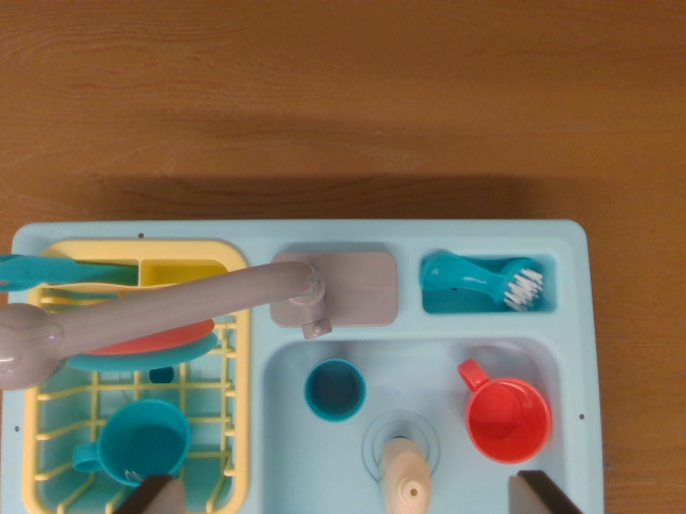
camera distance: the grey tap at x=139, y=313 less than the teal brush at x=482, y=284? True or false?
True.

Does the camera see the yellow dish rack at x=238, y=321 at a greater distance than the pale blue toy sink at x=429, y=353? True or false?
False.

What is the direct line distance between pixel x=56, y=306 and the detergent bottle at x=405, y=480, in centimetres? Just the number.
26.0

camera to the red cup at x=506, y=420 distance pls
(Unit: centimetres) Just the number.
49.5

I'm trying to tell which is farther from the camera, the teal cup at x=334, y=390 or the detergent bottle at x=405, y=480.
teal cup

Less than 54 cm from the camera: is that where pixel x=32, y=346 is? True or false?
True.

